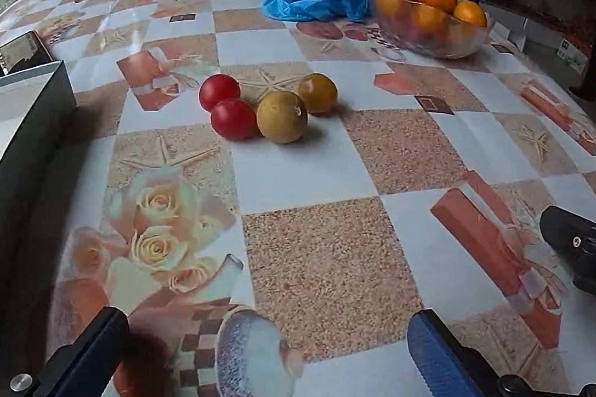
Question: Suppose the robot wants the dark phone dead centre in its view. Should it rotate the camera right or left?
Answer: left

Question: Cutting the print down the middle and keeping only the left piece, would you still have most of the dark phone?
Answer: yes

Question: Which of the dark phone or the small red tomato at (220, 86) could a straight wire from the camera reach only using the longer length?
Answer: the dark phone

